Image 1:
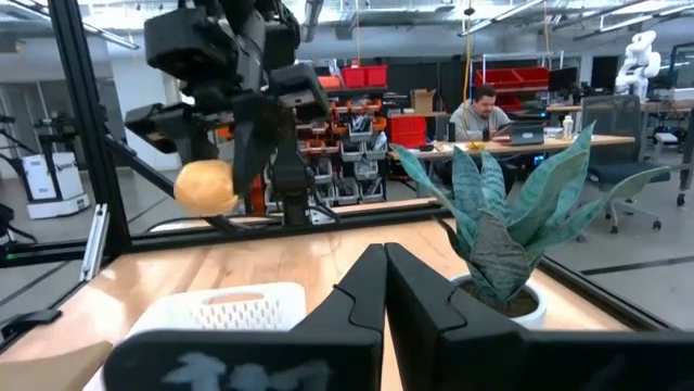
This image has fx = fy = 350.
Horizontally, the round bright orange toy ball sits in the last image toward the left.
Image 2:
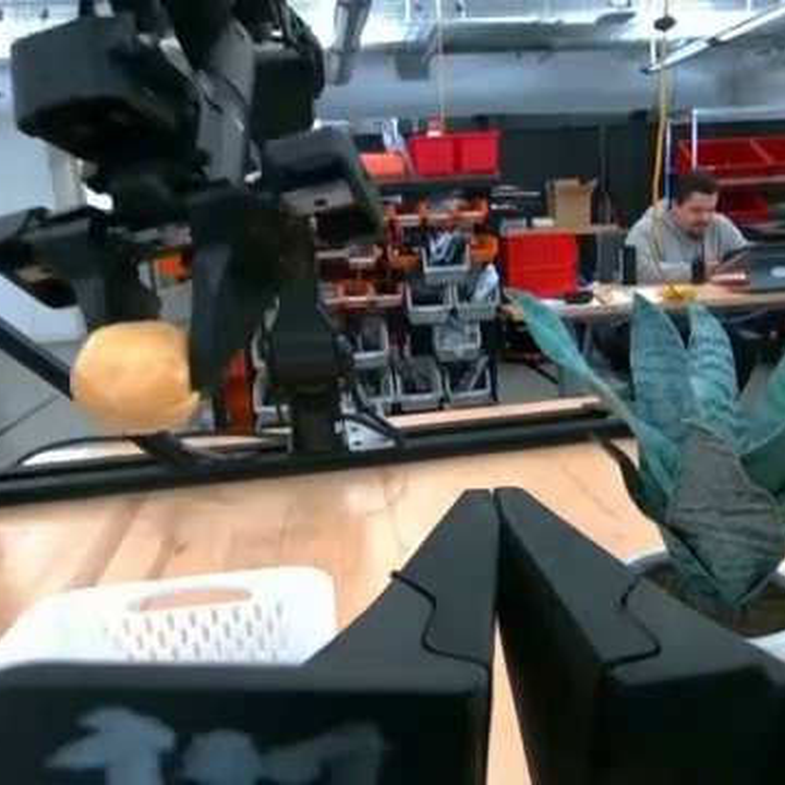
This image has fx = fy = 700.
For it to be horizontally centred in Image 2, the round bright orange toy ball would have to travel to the right.
